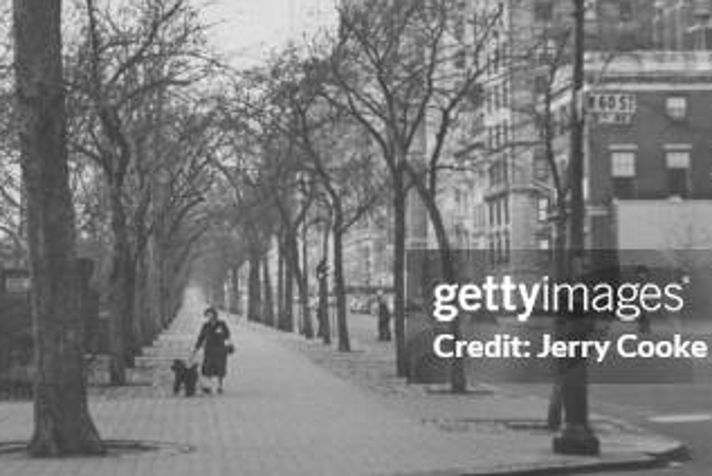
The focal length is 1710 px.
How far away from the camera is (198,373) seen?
34269 mm

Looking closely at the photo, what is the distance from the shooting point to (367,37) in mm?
36421

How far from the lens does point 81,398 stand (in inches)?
750

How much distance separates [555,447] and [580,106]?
4.03 meters

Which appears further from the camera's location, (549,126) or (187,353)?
(187,353)

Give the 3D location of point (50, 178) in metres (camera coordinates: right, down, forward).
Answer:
(-3.37, -0.65, 18.71)

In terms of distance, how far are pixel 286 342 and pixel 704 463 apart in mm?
44543

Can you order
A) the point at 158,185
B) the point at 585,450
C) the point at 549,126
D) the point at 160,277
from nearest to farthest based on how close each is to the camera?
the point at 585,450 → the point at 549,126 → the point at 158,185 → the point at 160,277

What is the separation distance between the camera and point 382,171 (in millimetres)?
61396

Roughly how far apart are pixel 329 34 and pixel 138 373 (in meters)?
9.25

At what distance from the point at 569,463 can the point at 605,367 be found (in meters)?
23.3

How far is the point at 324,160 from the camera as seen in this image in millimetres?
56106

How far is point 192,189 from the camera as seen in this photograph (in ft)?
171

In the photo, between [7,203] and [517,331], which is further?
[517,331]

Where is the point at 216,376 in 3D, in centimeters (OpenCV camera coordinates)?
(-264, 262, 3241)

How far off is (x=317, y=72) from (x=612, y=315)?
12245mm

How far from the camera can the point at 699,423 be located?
25.6 m

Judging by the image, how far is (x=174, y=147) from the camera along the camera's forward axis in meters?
42.0

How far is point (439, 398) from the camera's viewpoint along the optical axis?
30511 mm

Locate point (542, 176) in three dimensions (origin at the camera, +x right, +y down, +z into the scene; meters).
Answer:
(8.52, -2.84, 78.51)

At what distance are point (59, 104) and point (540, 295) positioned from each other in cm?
1933

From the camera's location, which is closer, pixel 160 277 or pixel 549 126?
pixel 549 126

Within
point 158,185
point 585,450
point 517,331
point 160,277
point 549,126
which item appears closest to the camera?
point 585,450
